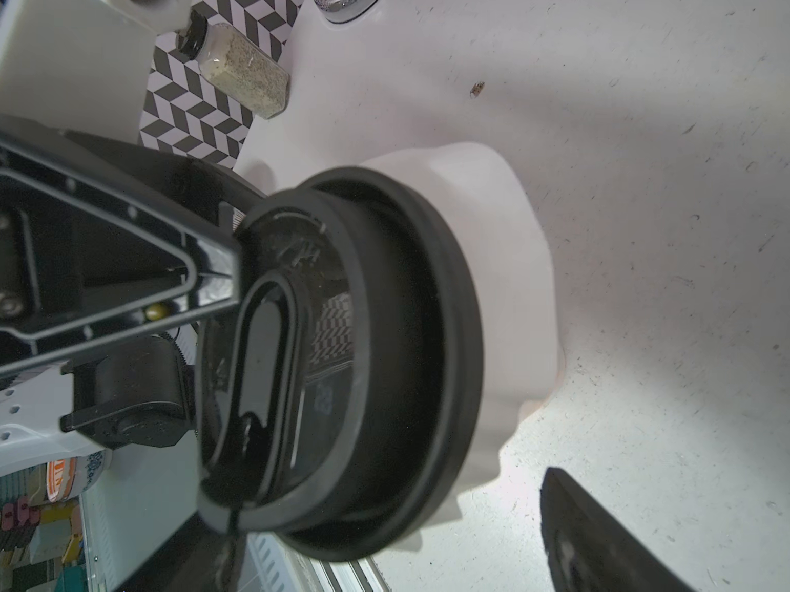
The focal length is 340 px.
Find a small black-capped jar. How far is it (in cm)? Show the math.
Location: (241, 78)
Endpoints: (215, 88), (253, 43)
Size in pixels = √((253 - 215)² + (88 - 43)²) = 59 px
Actual size ≈ 6.3 cm
Depth = focal length · actual size / size in pixels = 340 · 6.3 / 59 = 36.3 cm
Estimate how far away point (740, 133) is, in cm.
17.7
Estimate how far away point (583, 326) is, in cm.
20.5
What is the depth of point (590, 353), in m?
0.200
